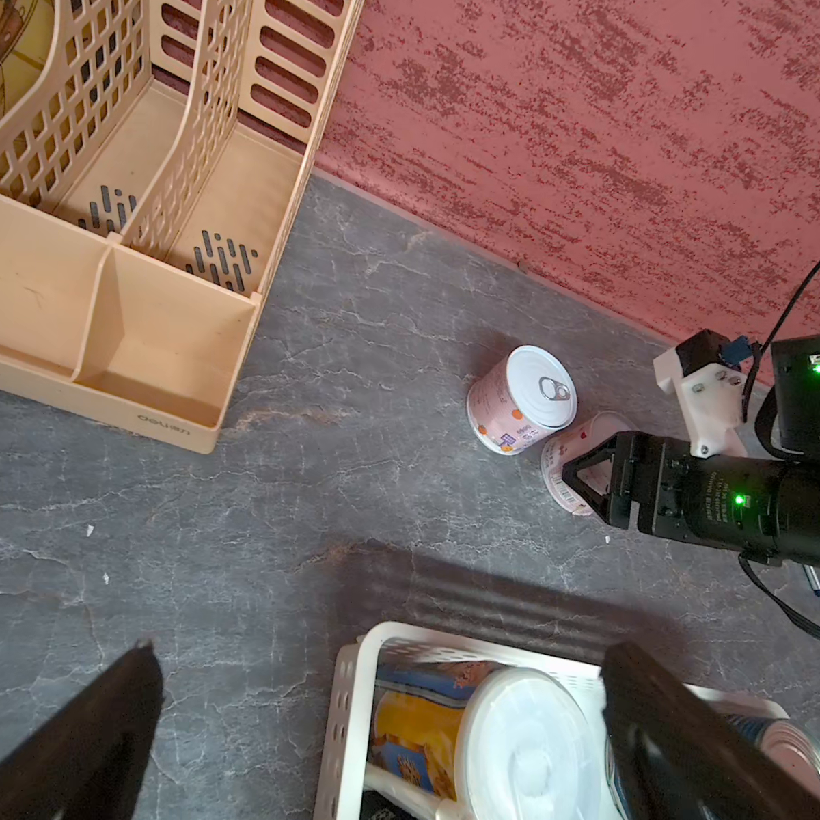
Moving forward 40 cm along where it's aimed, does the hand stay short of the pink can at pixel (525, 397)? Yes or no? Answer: no
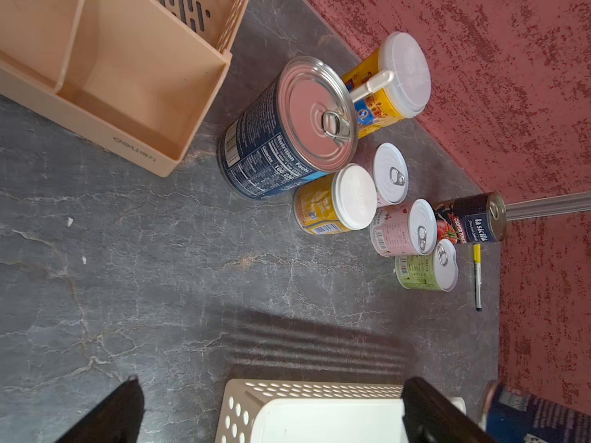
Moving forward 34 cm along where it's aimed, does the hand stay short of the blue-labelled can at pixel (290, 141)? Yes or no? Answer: no
